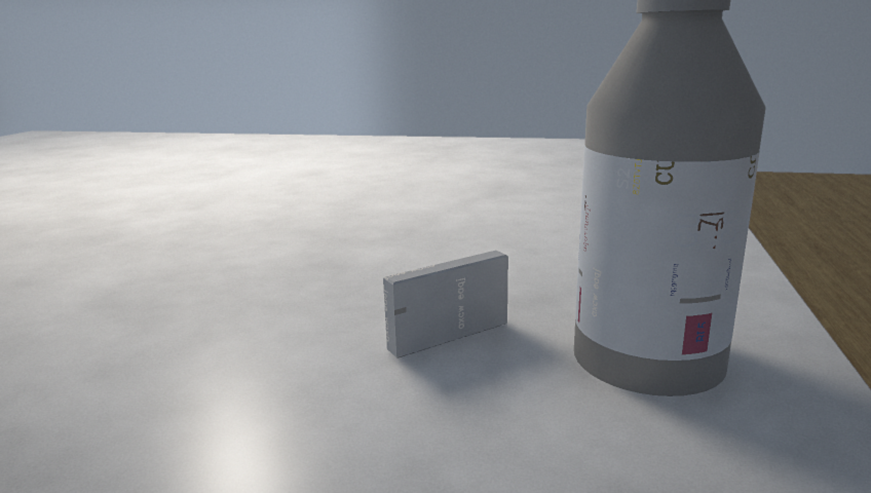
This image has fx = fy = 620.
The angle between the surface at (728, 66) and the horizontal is 60 degrees.
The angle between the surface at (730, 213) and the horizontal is 90 degrees.
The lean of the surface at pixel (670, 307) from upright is 0 degrees.
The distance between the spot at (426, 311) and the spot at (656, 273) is 95 mm.
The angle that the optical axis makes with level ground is 19 degrees.
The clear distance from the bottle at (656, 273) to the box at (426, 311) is 33 mm.
